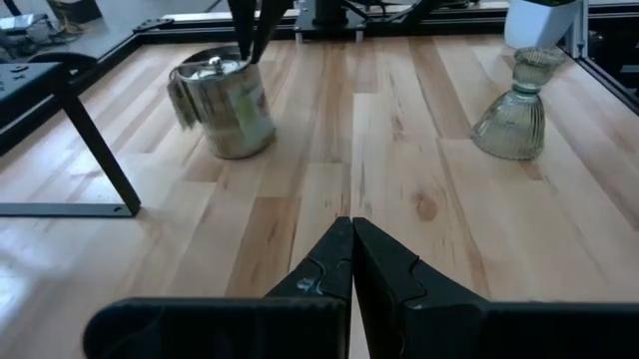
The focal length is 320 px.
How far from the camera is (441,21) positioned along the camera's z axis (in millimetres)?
556

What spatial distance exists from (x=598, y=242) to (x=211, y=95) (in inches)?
13.25

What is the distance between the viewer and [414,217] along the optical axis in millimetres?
270

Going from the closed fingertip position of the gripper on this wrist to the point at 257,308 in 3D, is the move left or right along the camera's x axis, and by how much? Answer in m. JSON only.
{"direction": "left", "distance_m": 0.017}

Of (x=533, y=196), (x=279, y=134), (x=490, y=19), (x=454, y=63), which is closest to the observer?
(x=533, y=196)

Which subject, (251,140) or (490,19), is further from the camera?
(490,19)

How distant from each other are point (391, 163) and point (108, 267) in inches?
10.39

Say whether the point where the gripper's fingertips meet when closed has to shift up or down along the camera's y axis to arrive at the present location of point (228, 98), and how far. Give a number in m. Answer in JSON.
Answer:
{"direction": "up", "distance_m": 0.098}

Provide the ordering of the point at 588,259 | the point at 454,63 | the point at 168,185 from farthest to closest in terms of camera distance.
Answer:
the point at 454,63 > the point at 168,185 > the point at 588,259

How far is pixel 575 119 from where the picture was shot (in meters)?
0.356

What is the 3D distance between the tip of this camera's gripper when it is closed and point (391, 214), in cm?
17.2

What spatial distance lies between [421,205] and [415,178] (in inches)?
1.41

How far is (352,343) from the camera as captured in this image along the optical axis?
200 millimetres

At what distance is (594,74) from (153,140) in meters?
0.573

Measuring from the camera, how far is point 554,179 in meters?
0.290

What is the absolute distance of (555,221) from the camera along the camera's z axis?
0.257m

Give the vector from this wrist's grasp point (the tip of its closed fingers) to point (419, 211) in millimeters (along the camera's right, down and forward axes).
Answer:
(73, 5, 165)

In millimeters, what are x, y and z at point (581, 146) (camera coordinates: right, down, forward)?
(262, -38, 323)

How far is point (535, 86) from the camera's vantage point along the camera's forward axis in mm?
283

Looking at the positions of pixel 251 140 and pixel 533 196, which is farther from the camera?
pixel 251 140

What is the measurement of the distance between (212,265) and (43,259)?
146 mm

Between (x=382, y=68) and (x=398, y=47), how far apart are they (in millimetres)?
82

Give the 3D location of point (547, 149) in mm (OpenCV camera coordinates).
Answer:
(227, -34, 322)

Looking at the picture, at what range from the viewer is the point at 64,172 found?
1.140 ft

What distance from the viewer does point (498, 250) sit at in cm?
24.1

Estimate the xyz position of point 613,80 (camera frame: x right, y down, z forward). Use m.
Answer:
(0.374, -0.132, 0.411)

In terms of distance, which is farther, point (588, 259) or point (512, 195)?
point (512, 195)
